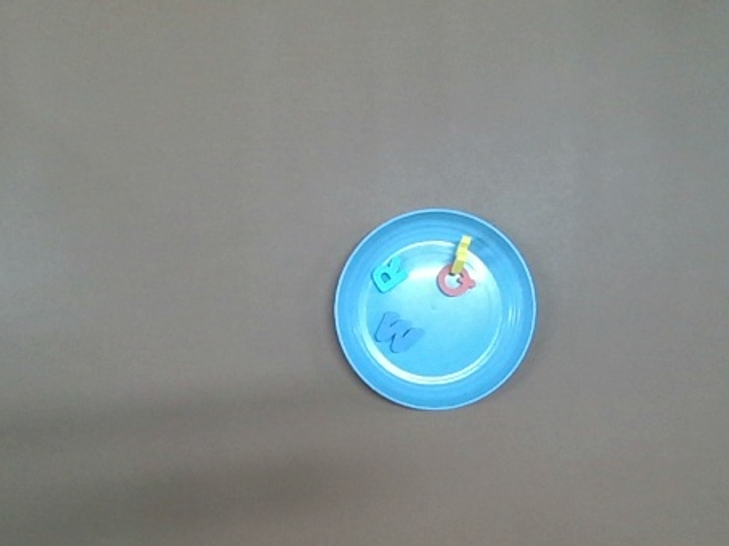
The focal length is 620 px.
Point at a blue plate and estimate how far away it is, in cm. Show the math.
Location: (429, 336)
Edges: (364, 380), (506, 238)
Size in the image = √((506 - 364)² + (380 - 238)²) = 201 px
Physical size ≈ 19.8 cm
Distance = focal length × physical size / size in the image = 620 × 19.8 / 201 = 61.1 cm
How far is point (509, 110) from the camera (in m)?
0.62
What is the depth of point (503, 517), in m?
0.65
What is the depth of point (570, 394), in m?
0.64
